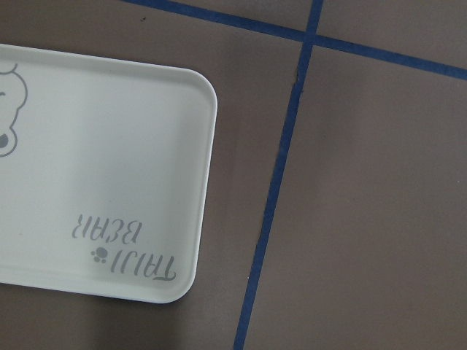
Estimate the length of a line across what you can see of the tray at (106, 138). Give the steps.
True size: about 22.7 cm
Edge pixels: (80, 293), (110, 59)
Apparent size = sqrt((110 - 80)^2 + (293 - 59)^2) = 236 px
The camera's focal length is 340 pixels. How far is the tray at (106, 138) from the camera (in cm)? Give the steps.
Distance from the camera = focal length * true size / apparent size = 340 * 22.7 / 236 = 32.7 cm
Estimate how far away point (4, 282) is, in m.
0.33
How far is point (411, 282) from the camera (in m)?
0.34
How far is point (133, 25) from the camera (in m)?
0.32
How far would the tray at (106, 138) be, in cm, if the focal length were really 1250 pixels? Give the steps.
Distance from the camera = focal length * true size / apparent size = 1250 * 22.7 / 236 = 120.2 cm
